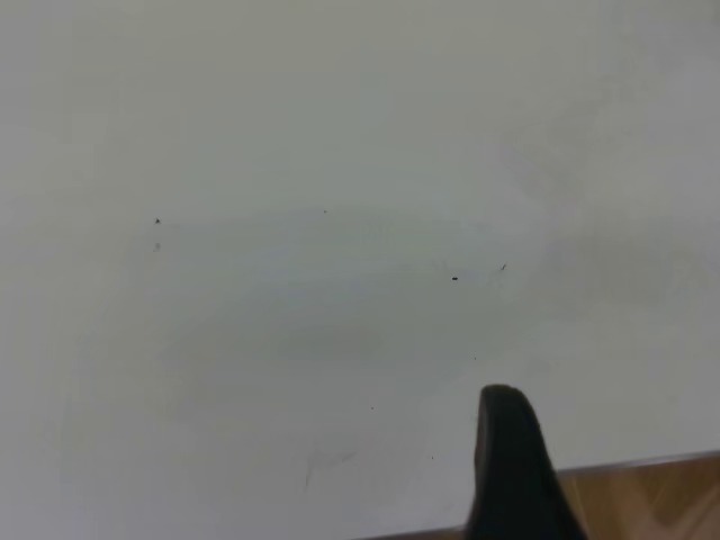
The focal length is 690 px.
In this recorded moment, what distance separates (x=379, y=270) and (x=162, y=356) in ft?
0.50

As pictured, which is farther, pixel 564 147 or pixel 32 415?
pixel 564 147

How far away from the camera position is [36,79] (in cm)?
53.9

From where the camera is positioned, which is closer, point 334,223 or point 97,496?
point 97,496

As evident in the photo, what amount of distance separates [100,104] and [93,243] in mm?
122

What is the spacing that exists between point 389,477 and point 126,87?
35.6 cm

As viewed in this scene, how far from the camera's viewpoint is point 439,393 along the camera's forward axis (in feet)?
1.44

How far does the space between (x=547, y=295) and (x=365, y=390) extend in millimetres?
141

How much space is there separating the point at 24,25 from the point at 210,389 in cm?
35.2

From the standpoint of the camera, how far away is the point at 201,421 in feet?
1.40

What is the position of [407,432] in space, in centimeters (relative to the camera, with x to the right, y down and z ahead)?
(2.5, 9.6, 42.6)

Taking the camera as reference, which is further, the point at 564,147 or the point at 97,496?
the point at 564,147

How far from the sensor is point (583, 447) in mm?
425

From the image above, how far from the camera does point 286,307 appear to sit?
461mm

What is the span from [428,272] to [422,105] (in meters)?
0.14

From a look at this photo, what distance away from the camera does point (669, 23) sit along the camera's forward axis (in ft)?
1.90

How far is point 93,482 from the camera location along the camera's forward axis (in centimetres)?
41.0

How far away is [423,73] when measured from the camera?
55.1cm

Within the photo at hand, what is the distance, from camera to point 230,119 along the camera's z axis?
0.53 meters

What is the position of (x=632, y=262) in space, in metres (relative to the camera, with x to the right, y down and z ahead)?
(0.184, -0.011, 0.481)

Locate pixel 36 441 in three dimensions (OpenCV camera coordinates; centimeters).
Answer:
(-19.9, 9.9, 41.9)
